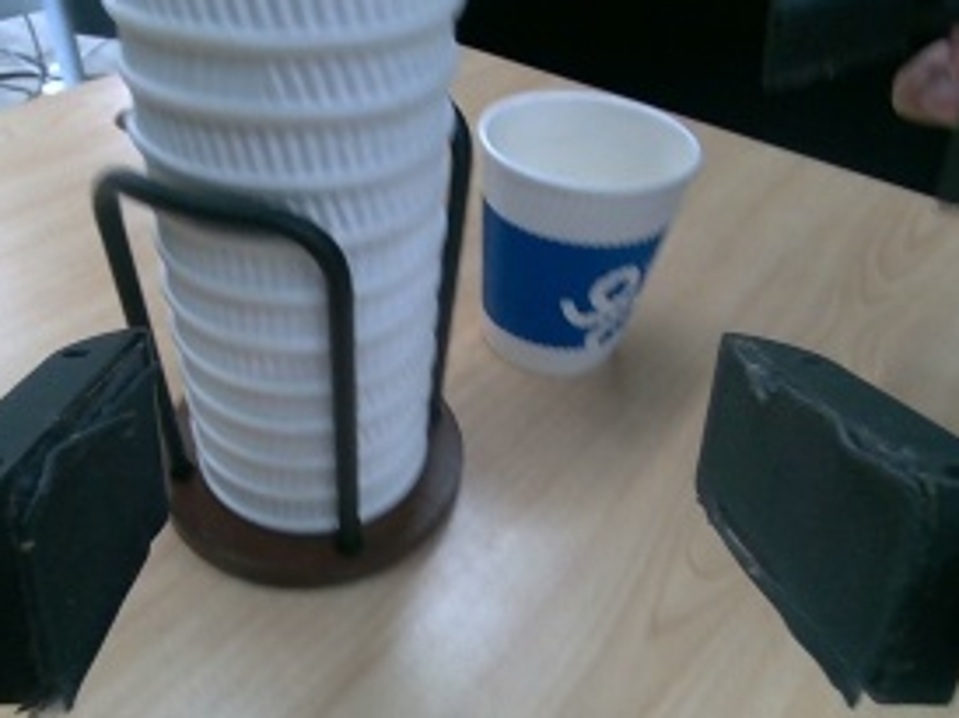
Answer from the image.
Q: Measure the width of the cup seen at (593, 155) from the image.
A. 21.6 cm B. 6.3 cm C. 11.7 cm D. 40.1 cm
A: B.
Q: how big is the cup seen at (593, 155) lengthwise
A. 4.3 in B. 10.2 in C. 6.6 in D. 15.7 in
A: A.
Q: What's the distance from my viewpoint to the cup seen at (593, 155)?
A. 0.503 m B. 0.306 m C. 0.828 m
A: B.
